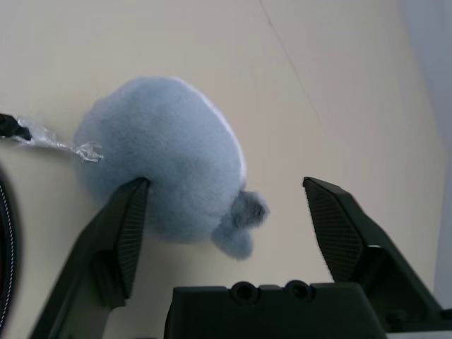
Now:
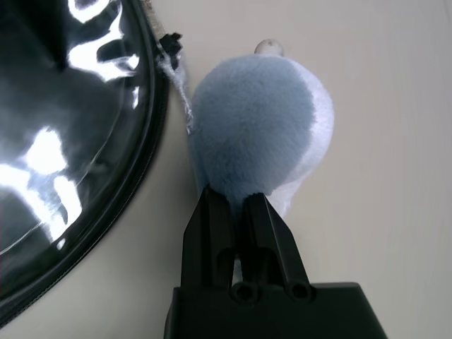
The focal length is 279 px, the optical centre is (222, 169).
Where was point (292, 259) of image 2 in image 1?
on the gripper
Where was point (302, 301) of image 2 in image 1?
on the gripper
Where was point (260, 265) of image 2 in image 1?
on the gripper
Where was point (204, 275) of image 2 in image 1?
on the gripper
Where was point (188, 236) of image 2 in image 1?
on the gripper
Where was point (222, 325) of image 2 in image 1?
on the gripper
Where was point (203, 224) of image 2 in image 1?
on the gripper
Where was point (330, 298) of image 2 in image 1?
on the gripper
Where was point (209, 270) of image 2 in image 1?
on the gripper
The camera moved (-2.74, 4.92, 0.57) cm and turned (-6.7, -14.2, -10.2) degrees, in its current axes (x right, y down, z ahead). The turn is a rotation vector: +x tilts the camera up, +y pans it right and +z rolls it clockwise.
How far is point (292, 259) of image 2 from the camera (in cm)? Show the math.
In image 1: it moves with the camera, so can't triangulate
Depth by eye ≈ 8.5 cm
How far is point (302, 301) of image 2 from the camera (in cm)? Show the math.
In image 1: it moves with the camera, so can't triangulate
Depth by eye ≈ 6.3 cm
